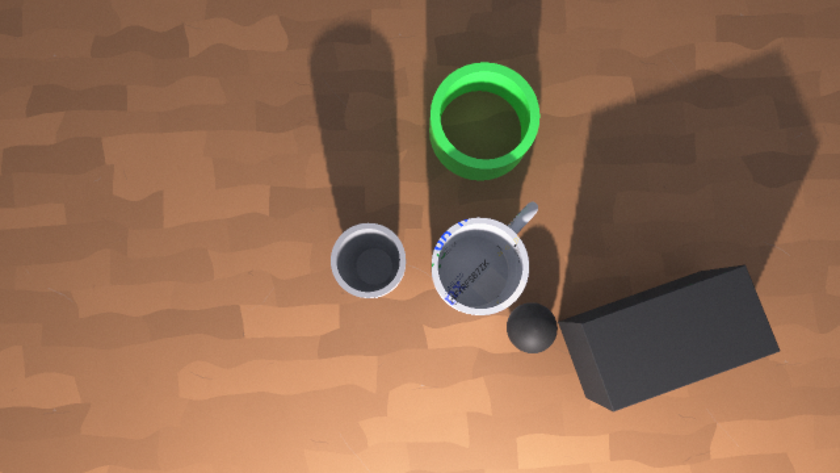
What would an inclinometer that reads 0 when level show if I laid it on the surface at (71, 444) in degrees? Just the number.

0

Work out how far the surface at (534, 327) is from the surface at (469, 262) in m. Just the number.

0.083

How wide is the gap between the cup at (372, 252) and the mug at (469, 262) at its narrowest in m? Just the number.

0.020

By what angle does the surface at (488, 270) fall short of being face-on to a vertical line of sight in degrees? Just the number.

0

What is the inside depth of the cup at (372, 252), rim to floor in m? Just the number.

0.069

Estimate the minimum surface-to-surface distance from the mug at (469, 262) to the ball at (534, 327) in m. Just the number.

0.011

